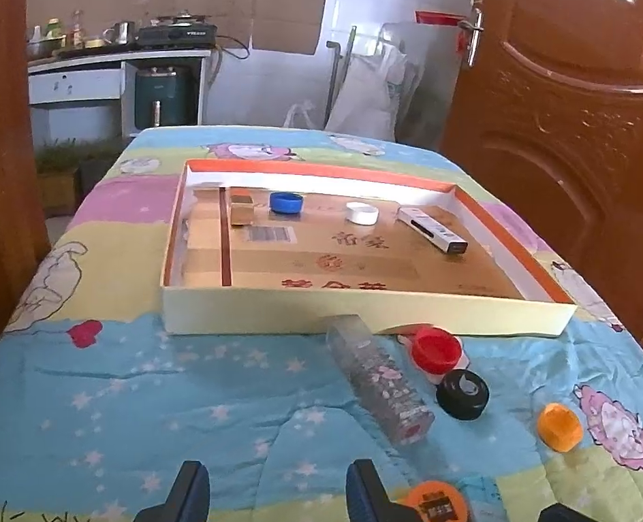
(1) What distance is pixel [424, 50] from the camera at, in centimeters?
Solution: Pixel [424, 50] sits about 172.5 centimeters away.
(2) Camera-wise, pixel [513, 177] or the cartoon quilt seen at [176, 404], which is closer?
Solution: It looks like the cartoon quilt seen at [176, 404] is nearer.
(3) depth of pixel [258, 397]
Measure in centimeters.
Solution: 19.9 centimeters from the camera.
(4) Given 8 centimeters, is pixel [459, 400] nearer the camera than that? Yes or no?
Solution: No
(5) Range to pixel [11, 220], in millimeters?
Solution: Estimated at 228 millimeters.
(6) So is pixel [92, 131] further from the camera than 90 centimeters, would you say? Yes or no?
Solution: Yes
